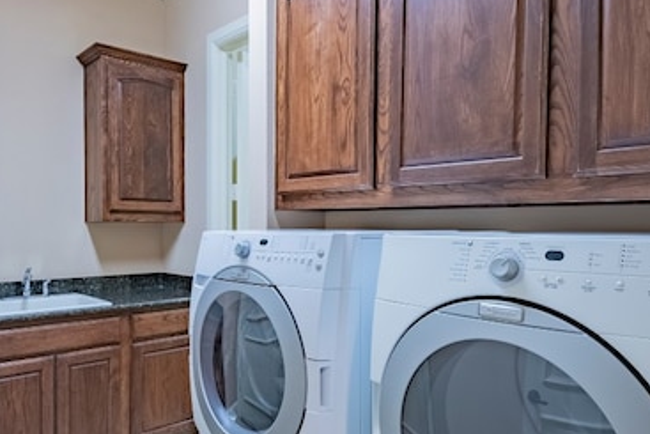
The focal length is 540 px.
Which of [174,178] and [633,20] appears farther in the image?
[174,178]

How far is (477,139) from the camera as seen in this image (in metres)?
1.41

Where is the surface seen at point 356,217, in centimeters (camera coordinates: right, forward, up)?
(12, 212, 0)

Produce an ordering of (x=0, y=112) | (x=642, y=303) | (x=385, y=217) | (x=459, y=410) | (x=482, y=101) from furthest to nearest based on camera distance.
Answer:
(x=0, y=112), (x=385, y=217), (x=482, y=101), (x=459, y=410), (x=642, y=303)

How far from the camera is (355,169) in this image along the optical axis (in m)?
1.72

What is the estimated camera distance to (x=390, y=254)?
1.15m

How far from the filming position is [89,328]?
249 cm

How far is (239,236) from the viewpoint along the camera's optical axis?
5.05 ft

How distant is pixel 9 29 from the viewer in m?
2.87

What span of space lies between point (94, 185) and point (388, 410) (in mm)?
2528

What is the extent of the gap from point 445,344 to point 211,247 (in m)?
0.84

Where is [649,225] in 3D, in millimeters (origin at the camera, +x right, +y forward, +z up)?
(787, 1362, -23)

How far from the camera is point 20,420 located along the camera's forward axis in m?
2.27

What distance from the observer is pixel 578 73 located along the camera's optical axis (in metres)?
1.21

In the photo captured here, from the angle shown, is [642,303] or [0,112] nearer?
[642,303]

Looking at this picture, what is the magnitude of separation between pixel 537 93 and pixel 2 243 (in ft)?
9.06

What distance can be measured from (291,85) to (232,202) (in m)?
1.37

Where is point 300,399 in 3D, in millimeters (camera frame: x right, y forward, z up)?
(-62, 1290, -443)

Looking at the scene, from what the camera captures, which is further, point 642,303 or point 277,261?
point 277,261

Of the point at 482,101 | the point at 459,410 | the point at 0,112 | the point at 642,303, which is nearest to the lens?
the point at 642,303

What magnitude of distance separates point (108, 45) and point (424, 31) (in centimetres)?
241

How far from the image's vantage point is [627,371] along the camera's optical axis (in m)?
0.82

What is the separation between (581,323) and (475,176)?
609mm
